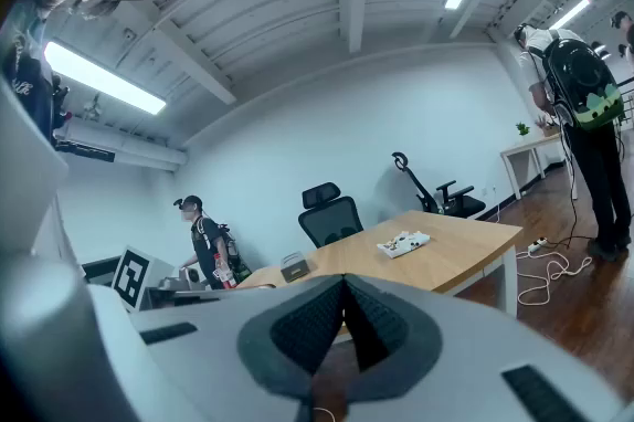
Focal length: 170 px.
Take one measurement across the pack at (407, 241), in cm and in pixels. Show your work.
Actual span ~ 15.6 cm
Edges: (384, 253), (424, 233)
Span in the image = sqrt((424 - 384)**2 + (253 - 233)**2) = 45 px
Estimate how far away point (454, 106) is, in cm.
193.1
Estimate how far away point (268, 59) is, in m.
1.694
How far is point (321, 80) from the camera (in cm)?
192.1
